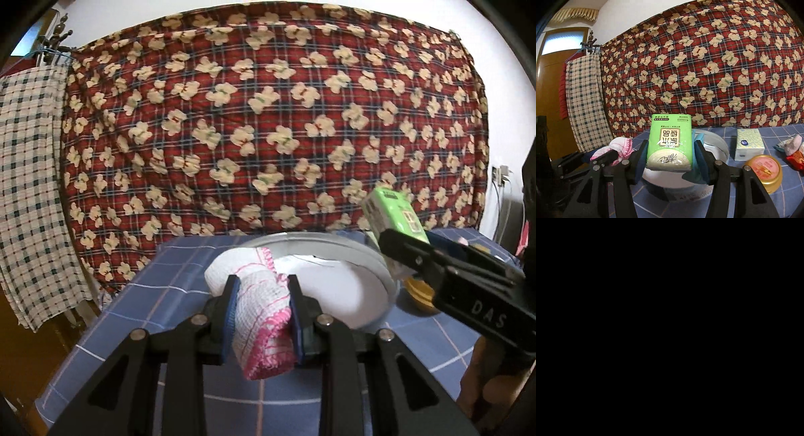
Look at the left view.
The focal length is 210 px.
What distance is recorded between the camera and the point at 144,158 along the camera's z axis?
19.12 inches

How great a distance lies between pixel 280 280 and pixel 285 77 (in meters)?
0.519

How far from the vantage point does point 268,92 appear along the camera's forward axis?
1.397 ft

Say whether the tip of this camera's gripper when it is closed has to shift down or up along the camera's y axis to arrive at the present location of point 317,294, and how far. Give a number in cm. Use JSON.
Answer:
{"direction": "down", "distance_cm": 6.9}

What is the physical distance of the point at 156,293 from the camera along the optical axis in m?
0.322

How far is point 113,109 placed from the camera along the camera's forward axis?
41.7 cm

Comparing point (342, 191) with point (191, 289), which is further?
point (342, 191)

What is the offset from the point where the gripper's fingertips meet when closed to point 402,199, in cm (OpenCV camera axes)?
(11.6, -6.0, 0.9)

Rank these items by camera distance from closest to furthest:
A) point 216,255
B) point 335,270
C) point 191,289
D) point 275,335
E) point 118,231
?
point 275,335 → point 191,289 → point 335,270 → point 216,255 → point 118,231

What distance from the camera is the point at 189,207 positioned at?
0.560 meters

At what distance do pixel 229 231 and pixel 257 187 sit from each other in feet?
0.527

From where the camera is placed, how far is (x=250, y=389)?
17.0 centimetres

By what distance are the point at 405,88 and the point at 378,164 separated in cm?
27.2

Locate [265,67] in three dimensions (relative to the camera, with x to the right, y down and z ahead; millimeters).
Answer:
(8, -426, 413)

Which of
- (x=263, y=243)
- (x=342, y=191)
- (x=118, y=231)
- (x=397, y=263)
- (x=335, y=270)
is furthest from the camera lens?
(x=118, y=231)

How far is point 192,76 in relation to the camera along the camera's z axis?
0.413 m

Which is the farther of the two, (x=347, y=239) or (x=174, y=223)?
(x=174, y=223)

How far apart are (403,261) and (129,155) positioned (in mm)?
656

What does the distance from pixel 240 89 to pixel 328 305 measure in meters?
0.509

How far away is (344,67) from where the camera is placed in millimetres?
400

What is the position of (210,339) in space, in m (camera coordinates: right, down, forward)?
(-0.020, 0.042, 0.069)

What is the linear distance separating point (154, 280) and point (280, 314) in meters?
0.360

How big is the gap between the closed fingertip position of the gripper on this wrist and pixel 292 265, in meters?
0.281

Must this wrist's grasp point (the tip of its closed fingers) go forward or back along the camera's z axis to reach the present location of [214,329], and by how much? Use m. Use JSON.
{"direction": "back", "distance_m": 0.058}

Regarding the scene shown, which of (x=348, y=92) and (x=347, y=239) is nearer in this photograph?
(x=347, y=239)

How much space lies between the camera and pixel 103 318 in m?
0.244

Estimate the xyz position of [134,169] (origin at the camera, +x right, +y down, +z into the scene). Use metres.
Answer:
(-0.394, -0.185, 0.524)
